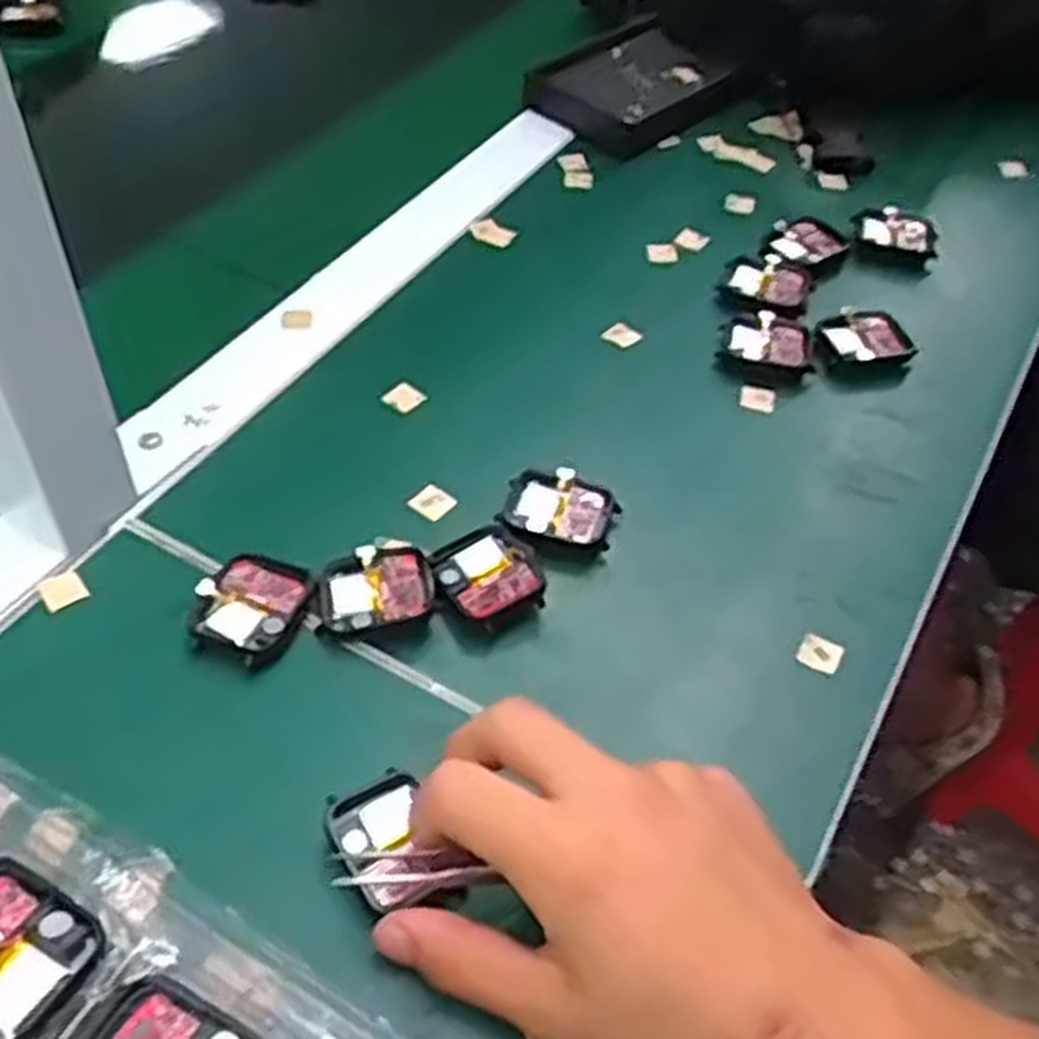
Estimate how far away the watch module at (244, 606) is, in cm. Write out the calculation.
Edges: (290, 563), (249, 671)
Real size: about 4.4 cm
Size in the image = sqrt((290 - 249)^2 + (671 - 563)^2) = 116 px
Focal length: about 1090 px
Distance = focal length * real size / size in the image = 1090 * 4.4 / 116 = 41.3 cm
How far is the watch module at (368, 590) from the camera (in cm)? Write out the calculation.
Edges: (316, 593), (436, 594)
Real size: about 4.7 cm
Size in the image = sqrt((436 - 316)^2 + (594 - 593)^2) = 120 px
Distance = focal length * real size / size in the image = 1090 * 4.7 / 120 = 42.7 cm
